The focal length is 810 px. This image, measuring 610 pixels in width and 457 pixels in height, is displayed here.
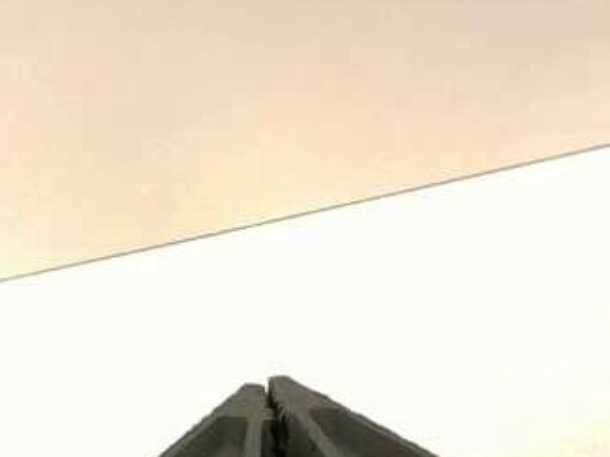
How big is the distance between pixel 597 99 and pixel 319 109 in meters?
0.213

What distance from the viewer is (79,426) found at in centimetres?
50.5

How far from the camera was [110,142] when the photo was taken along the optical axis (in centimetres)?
56.2

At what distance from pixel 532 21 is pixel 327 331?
10.00 inches

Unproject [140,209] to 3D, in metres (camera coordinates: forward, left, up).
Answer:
(0.601, 0.124, 0.014)

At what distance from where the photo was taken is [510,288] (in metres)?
0.564

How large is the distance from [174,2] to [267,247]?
194mm

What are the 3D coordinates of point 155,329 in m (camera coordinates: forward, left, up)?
(0.561, 0.106, -0.071)

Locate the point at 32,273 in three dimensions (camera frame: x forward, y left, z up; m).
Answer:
(0.613, 0.213, -0.035)

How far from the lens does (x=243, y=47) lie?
541 mm

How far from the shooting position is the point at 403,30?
1.841ft

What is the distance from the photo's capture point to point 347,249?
0.604 meters

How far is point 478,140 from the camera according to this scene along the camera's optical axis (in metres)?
0.634

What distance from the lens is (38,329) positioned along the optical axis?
0.569 meters

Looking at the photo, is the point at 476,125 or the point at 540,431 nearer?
the point at 540,431

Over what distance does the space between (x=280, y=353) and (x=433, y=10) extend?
250 mm

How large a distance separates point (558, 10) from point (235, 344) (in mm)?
316

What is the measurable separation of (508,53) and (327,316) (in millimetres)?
224

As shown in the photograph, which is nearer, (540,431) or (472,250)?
(540,431)

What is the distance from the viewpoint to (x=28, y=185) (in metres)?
0.567
